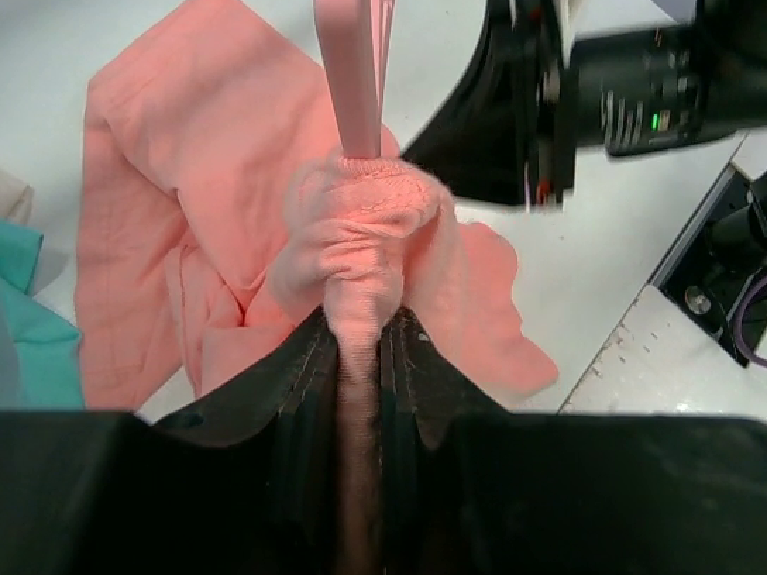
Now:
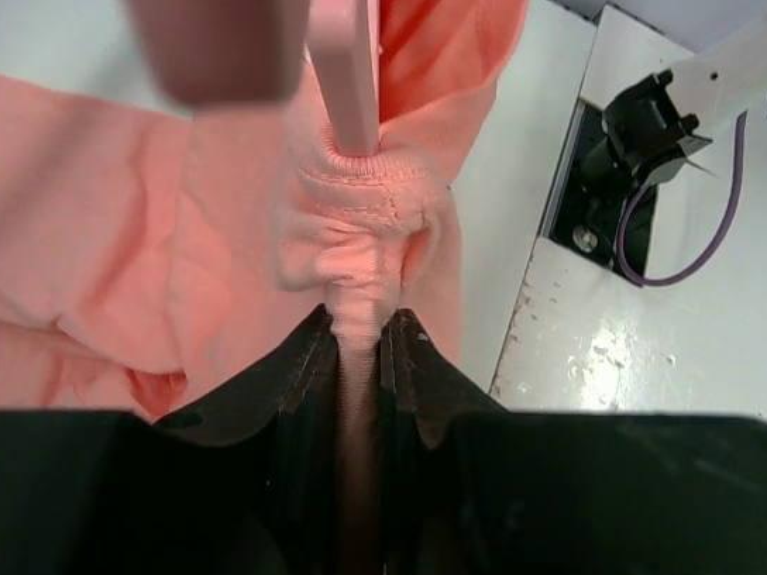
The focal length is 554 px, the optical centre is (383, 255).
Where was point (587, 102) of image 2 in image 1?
[737, 169]
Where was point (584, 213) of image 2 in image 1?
[703, 275]
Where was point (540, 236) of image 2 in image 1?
[651, 283]
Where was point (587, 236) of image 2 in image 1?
[700, 298]
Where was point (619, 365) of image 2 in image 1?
hidden
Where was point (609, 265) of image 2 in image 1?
[717, 334]
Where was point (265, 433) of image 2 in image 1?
on the gripper
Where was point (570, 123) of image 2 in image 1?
[713, 184]
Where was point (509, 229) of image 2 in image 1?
[620, 267]
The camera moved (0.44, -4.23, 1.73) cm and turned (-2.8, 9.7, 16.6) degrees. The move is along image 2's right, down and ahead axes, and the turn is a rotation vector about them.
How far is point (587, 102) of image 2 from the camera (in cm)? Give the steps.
Match in image 1: (737, 169)
Lens distortion: small
Corrected for the turn = (737, 169) rotated by (2.8, -9.7, -16.6) degrees = (582, 71)
Disparity in y = 71 - 102 = -31 px
Pixels from centre = 71 - 255 = -184 px
Depth = (focal length * move down - pixels from centre * move ahead) / disparity = (554 * (-4.23) - (-184) * 1.73) / (-31) = (-2343.42 - (-318.32)) / (-31) = -2025.1 / (-31) = 65.3 cm
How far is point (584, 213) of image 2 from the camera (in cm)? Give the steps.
Match in image 1: (703, 275)
Lens distortion: small
Corrected for the turn = (703, 275) rotated by (2.8, -9.7, -16.6) degrees = (579, 175)
Disparity in y = 175 - 213 = -38 px
Pixels from centre = 175 - 255 = -80 px
Depth = (focal length * move down - pixels from centre * move ahead) / disparity = (554 * (-4.23) - (-80) * 1.73) / (-38) = (-2343.42 - (-138.4)) / (-38) = -2205.02 / (-38) = 58.0 cm
